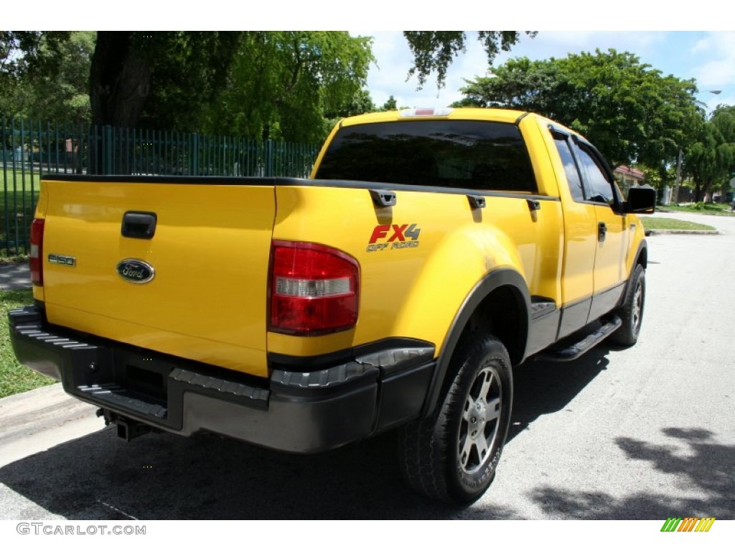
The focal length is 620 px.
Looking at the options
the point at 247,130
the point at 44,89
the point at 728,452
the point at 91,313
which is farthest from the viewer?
the point at 44,89

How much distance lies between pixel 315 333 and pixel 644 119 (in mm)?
27056

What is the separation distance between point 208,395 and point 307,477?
49.0 inches

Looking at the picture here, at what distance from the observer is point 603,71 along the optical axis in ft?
85.6

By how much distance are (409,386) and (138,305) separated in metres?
1.18

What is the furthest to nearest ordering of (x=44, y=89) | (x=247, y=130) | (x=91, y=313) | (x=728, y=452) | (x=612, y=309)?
(x=44, y=89), (x=247, y=130), (x=612, y=309), (x=728, y=452), (x=91, y=313)

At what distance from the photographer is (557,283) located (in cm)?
389

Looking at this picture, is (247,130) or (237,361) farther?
(247,130)

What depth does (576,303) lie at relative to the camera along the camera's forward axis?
4.26 m

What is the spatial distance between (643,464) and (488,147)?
7.18 feet

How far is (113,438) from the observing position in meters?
3.79

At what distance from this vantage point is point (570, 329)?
14.1ft

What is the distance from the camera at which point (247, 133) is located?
24562 millimetres

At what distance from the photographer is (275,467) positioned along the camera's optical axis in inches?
136

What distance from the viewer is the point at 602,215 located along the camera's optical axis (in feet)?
15.4

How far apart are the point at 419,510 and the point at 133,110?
38.2 feet

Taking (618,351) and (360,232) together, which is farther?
(618,351)

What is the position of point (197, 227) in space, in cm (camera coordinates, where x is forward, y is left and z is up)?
(242, 66, 18)

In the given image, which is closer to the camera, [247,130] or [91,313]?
[91,313]

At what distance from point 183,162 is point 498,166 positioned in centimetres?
911

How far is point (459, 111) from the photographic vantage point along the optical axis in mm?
4277

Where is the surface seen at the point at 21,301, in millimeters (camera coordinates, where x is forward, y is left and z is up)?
(6293, 3490, -264)

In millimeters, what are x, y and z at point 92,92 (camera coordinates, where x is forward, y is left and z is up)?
(12594, 5538, 3684)
